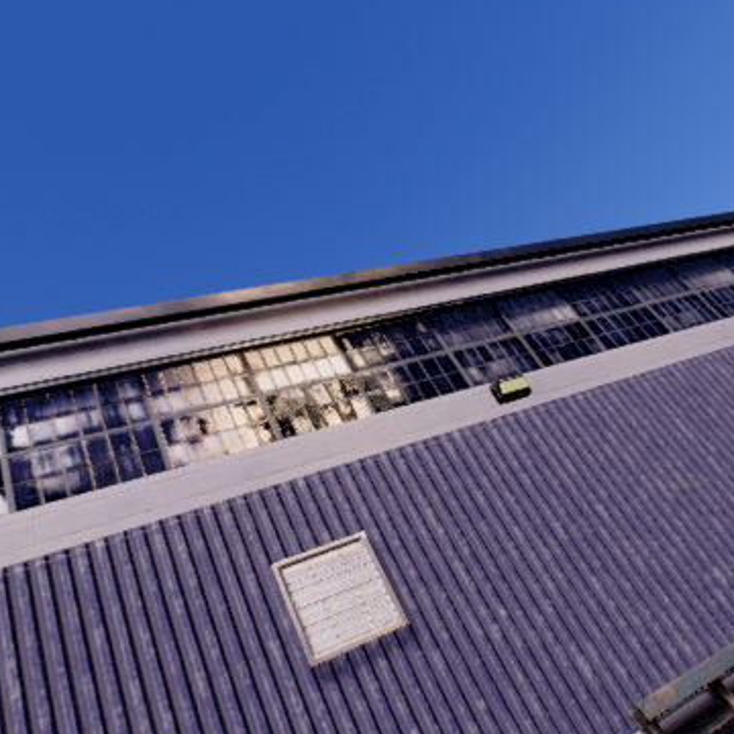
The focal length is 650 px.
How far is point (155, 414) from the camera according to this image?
728 centimetres

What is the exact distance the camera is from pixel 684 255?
37.7 feet

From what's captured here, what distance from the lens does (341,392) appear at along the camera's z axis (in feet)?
26.3

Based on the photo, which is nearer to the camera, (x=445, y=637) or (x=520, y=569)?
(x=445, y=637)

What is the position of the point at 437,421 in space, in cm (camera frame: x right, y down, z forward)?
(86, 66, 783)

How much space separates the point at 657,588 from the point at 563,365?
10.3ft

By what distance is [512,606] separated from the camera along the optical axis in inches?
255

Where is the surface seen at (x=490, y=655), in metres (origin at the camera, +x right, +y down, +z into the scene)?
(1.17, 2.72, 6.11)

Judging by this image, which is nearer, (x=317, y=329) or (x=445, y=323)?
(x=317, y=329)

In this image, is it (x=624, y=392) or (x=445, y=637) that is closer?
(x=445, y=637)

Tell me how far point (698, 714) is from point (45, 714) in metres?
5.69

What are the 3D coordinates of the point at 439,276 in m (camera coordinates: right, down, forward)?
(1.09, -1.34, 9.63)

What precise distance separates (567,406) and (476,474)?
183 cm

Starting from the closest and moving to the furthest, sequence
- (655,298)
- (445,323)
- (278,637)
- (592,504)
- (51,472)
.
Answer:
(278,637), (51,472), (592,504), (445,323), (655,298)

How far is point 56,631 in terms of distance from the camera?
18.2 feet

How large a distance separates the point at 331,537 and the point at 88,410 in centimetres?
297

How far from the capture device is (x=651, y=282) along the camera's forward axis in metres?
10.9

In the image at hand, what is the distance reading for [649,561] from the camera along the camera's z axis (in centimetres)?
714

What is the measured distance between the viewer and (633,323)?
10.1m

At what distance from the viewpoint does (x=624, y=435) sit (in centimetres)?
830

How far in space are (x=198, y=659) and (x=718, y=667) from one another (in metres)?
4.90

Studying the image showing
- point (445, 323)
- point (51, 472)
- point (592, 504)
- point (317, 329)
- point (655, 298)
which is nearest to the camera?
point (51, 472)

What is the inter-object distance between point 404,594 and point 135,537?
2615 millimetres
